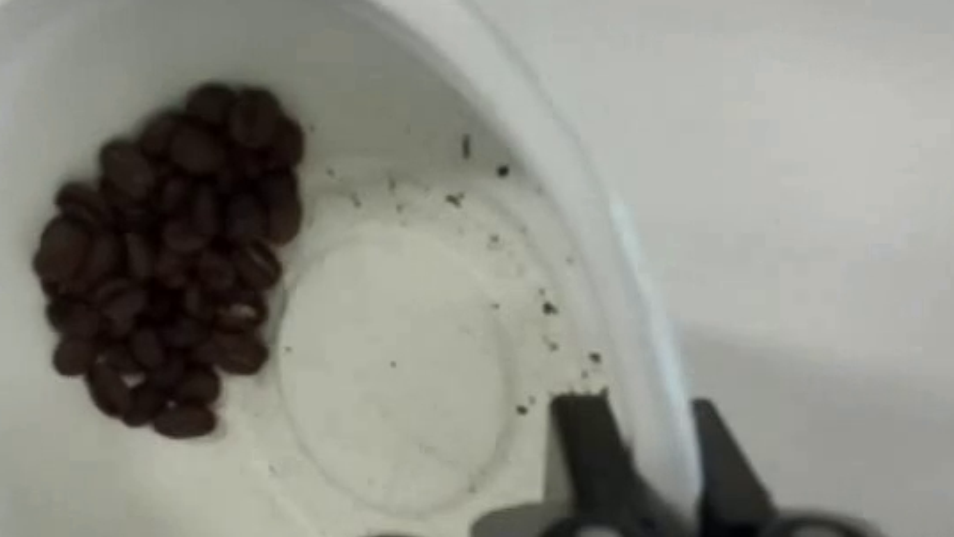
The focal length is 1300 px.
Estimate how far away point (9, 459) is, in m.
0.22
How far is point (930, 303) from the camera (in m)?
0.25
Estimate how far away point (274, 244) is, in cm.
20.8
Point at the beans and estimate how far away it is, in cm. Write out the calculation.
Pixel: (180, 249)
Endpoints: (47, 220), (283, 279)
Apparent size = sqrt((283 - 47)^2 + (279 - 220)^2) = 243 px
True size: about 4.0 cm
Depth = focal length * true size / apparent size = 1300 * 4.0 / 243 = 21.4 cm
